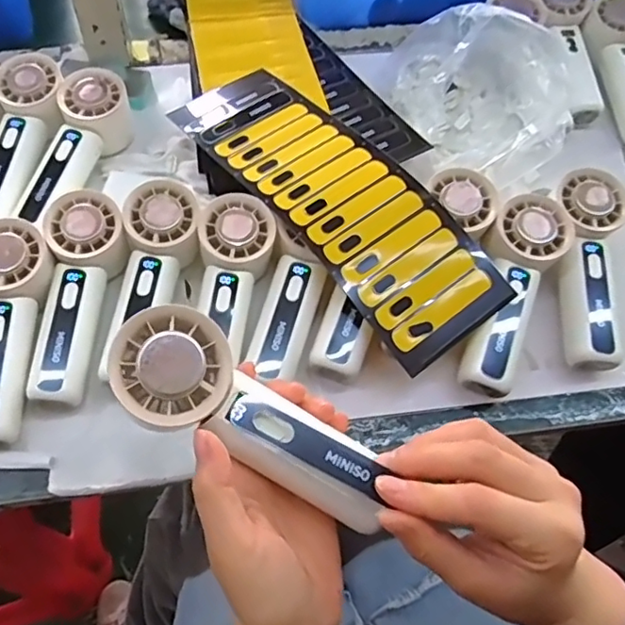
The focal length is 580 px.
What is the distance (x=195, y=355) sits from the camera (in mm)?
270

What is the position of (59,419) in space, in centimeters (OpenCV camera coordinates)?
(-18.0, 7.6, 40.0)

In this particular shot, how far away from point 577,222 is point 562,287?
51 mm

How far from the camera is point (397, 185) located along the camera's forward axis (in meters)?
0.457

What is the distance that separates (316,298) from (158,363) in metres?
0.185

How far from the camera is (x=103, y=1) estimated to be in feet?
1.689

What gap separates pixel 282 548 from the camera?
10.46 inches

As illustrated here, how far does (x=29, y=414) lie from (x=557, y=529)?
337 mm

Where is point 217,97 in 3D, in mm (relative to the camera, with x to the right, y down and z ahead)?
(-85, -190, 506)

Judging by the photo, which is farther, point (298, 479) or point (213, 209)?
point (213, 209)

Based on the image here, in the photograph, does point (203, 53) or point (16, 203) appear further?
point (203, 53)

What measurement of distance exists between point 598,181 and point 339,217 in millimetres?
217

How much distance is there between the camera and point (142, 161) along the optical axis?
0.506 m

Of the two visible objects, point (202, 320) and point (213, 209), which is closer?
point (202, 320)

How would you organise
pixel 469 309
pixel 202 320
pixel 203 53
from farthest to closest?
1. pixel 203 53
2. pixel 469 309
3. pixel 202 320

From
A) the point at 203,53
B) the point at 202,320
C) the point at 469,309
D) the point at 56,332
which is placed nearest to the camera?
the point at 202,320

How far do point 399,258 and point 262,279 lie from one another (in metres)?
0.105

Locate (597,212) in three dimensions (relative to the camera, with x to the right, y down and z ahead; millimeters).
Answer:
(221, -79, 475)

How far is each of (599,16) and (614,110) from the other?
0.098 metres

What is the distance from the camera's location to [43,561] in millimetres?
786

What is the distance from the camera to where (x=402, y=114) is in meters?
0.537

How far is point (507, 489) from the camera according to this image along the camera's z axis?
264 millimetres

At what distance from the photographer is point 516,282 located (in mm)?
449
